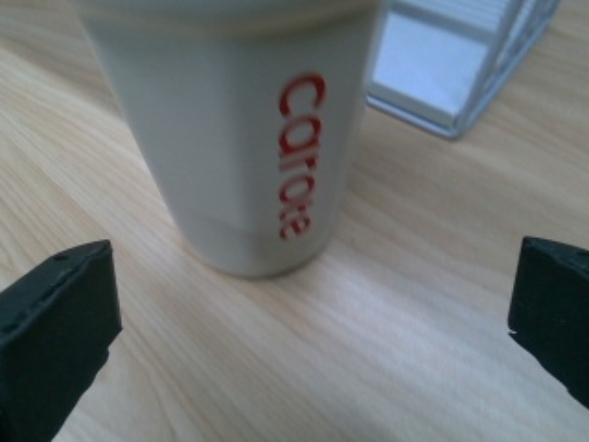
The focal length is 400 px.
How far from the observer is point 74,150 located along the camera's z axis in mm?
202

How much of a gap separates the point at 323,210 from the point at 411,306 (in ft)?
0.171

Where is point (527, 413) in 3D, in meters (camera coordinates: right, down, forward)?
(0.077, 0.063, 0.134)

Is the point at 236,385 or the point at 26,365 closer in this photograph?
the point at 26,365

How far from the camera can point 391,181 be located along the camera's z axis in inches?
7.58

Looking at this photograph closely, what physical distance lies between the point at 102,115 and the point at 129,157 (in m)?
0.041

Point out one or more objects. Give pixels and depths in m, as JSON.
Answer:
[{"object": "tumbler", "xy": [245, 139], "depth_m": 0.098}]

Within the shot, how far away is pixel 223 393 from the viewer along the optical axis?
0.135 metres

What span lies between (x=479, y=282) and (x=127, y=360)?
137 mm

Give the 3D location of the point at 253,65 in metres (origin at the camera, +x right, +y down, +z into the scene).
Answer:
(-0.009, -0.032, 0.083)

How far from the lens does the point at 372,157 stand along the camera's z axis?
20.2 cm

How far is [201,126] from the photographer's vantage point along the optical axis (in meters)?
0.095

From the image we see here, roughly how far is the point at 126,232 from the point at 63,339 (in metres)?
0.117

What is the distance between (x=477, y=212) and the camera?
18.3 cm

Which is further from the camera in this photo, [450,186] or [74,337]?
[450,186]

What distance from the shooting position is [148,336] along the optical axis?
0.146m

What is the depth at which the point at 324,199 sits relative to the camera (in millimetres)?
136

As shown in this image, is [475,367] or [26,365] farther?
[475,367]
